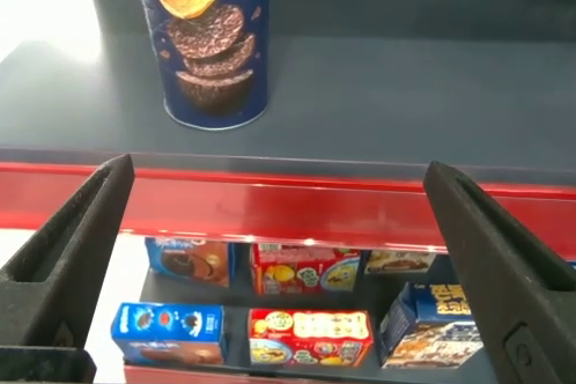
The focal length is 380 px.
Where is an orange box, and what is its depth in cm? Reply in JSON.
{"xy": [296, 337], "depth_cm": 46.3}
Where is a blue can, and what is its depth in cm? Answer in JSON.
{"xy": [206, 14], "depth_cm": 17.5}
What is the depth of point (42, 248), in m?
0.09
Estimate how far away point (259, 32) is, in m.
0.19
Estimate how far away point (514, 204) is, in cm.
19.8
